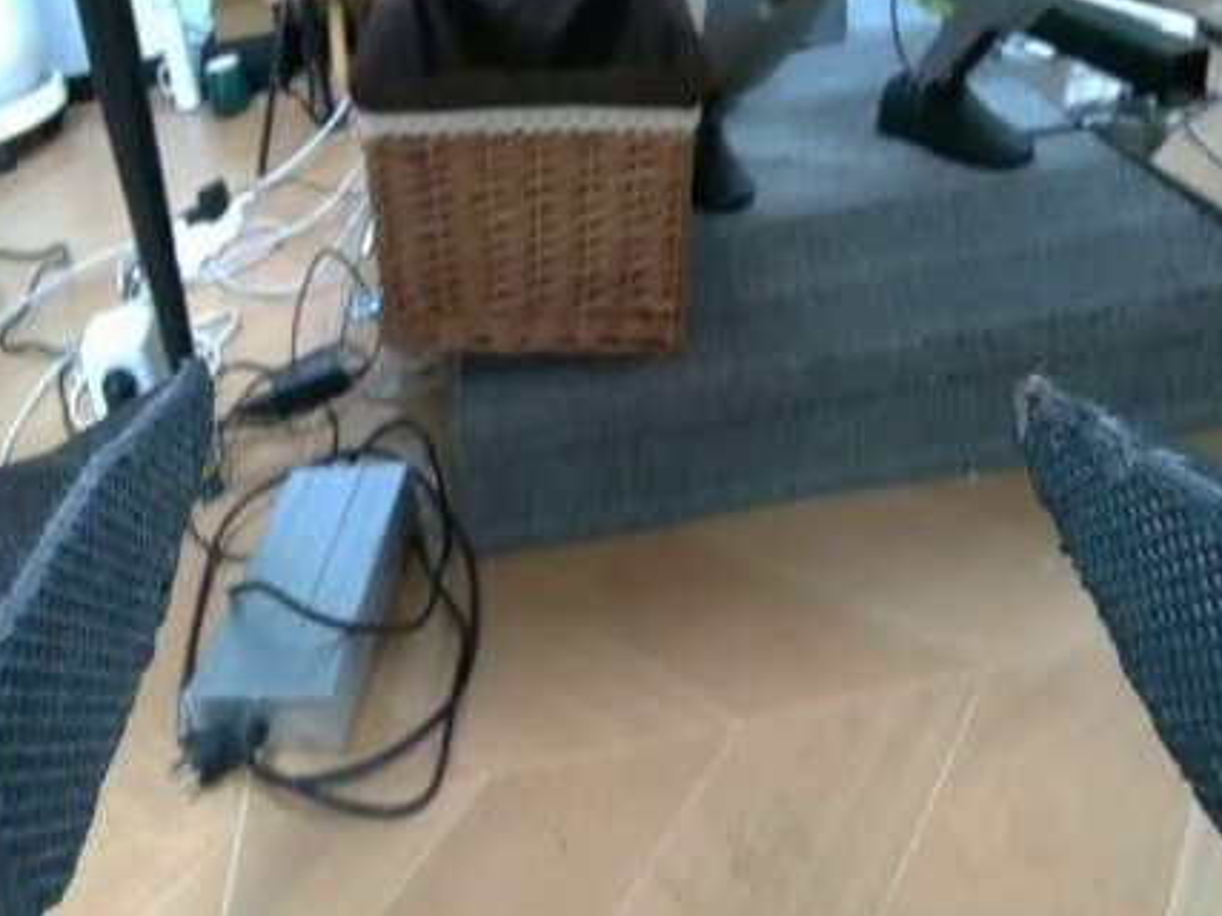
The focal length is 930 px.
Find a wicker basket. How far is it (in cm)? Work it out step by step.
Location: (530, 224)
Endpoints: (379, 230), (685, 230)
Size in the image = 685 - 379 = 306 px
Actual size ≈ 28.5 cm
Distance = focal length · actual size / size in the image = 930 · 28.5 / 306 = 86.6 cm
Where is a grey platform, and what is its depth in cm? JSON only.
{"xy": [874, 310], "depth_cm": 90.8}
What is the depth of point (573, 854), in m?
0.67
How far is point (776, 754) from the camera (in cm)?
70.8
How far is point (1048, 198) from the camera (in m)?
1.01
